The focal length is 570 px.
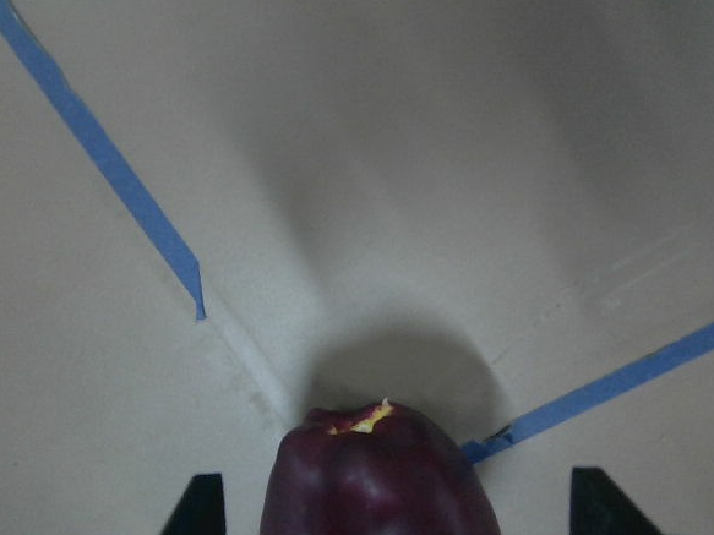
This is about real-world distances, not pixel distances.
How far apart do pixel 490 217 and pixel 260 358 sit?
0.319 feet

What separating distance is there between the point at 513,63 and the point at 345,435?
0.420 feet

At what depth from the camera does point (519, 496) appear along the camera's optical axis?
0.220 m

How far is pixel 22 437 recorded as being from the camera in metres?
0.228

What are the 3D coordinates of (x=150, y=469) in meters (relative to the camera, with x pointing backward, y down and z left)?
(-0.228, 0.082, 0.084)

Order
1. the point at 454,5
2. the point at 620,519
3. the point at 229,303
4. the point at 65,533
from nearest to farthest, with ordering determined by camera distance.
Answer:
the point at 620,519 → the point at 454,5 → the point at 229,303 → the point at 65,533

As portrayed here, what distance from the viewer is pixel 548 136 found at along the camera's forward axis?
0.593 feet

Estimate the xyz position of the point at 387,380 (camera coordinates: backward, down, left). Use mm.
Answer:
(-209, 42, -11)

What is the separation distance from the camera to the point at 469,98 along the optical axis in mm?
179

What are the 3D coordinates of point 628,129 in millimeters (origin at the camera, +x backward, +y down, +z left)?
(-179, -44, -86)

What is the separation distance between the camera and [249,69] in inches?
7.09

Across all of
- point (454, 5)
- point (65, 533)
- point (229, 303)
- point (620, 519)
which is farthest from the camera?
point (65, 533)

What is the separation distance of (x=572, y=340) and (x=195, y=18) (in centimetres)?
16.5

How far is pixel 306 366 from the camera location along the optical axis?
8.25 inches

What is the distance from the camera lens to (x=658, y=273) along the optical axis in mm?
191

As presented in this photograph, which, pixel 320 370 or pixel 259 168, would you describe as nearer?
pixel 259 168

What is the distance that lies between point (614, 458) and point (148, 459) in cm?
18.2

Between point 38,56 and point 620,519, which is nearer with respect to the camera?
point 620,519

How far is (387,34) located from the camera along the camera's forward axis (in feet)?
0.574

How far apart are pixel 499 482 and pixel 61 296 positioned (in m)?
0.180

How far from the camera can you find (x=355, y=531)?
0.167 m

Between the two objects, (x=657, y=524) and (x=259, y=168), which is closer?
(x=259, y=168)

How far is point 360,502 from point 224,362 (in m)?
0.075
